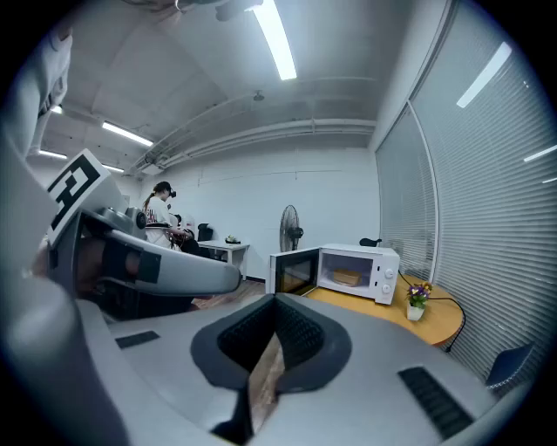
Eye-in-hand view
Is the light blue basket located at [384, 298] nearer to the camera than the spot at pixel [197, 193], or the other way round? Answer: light blue basket not visible
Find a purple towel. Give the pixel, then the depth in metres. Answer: not visible
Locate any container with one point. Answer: [348, 277]
